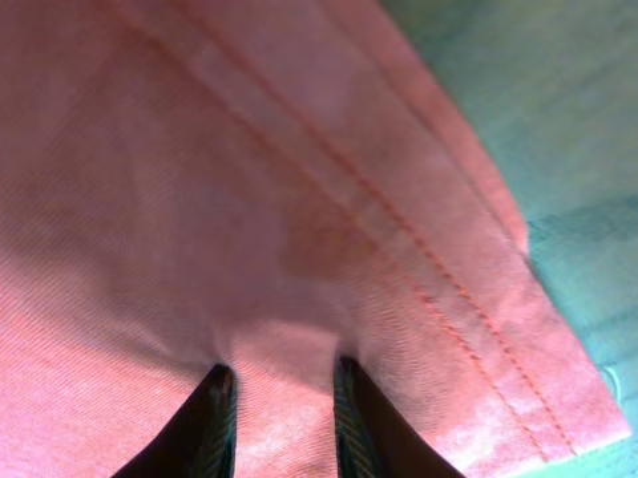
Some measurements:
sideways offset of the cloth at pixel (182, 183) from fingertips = left by 1.7 cm
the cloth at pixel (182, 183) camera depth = 7.2 cm
